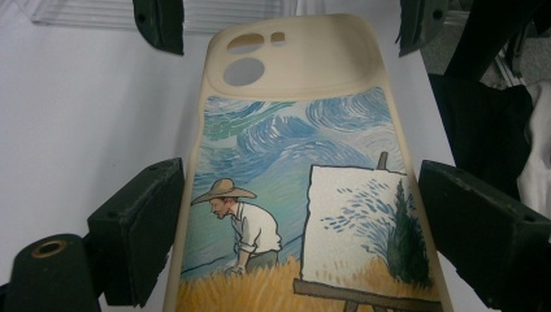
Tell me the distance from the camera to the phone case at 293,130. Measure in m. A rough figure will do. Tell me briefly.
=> 0.10 m or so.
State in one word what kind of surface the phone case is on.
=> Table
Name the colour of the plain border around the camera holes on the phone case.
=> Beige or cream
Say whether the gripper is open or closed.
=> The gripper is open.
